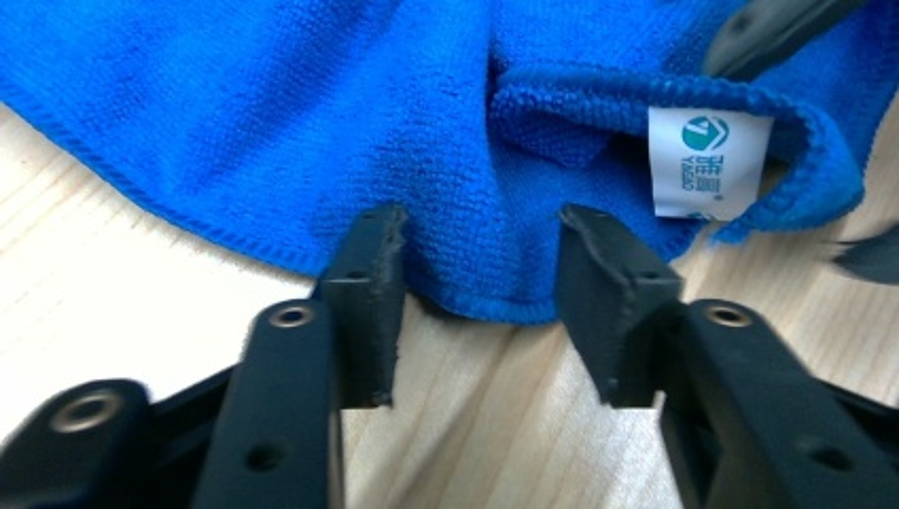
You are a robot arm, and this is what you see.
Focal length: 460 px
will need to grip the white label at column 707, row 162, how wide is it 2.5 cm
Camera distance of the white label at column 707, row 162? 10.3 cm
